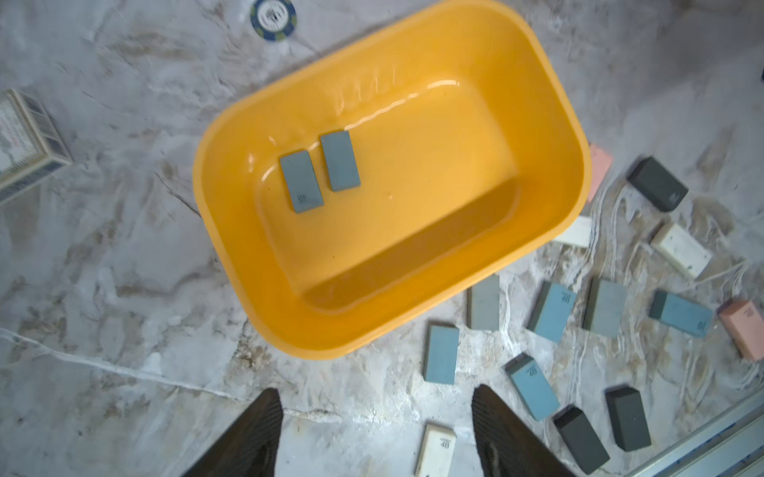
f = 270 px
Input: If I stand where the camera is, which way do I move my hand to go from the blue eraser @ 680,313 to the cream eraser @ 436,454, right or left?
A: right B: left
Output: B: left
Input: Is it wrong to say that the cream eraser @ 436,454 sits right of the blue eraser @ 680,313 from the camera's point of view?
A: no B: yes
Output: B: yes
